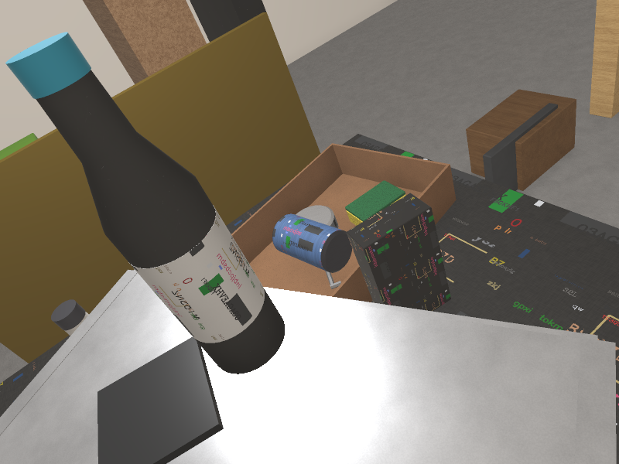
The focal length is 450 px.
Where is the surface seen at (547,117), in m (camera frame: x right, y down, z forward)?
(0.970, -0.468, 1.815)

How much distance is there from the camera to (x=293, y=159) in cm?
126.6

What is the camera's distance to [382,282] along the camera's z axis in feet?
1.757

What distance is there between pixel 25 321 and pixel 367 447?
1.050 meters

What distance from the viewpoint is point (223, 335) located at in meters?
0.291

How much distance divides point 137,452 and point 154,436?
0.53 inches

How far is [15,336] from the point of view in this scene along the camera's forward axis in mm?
1039

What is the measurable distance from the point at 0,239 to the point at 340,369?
0.936 metres

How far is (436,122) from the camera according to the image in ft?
8.287

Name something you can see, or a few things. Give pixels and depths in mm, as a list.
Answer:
- tile (158,409): 313 mm
- sponge (373,202): 765 mm
- can (312,242): 654 mm
- bottle (155,213): 233 mm

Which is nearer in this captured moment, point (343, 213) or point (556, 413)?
point (556, 413)

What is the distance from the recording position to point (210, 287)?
0.268 meters

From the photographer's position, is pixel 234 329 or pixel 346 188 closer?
pixel 234 329

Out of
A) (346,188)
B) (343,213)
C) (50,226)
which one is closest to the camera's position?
(343,213)

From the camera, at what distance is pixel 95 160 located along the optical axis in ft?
0.725

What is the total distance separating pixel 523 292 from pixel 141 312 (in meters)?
0.467

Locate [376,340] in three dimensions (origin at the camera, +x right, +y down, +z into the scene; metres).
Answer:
(0.046, 0.074, 0.303)

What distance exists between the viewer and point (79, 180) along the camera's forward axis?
3.215 ft
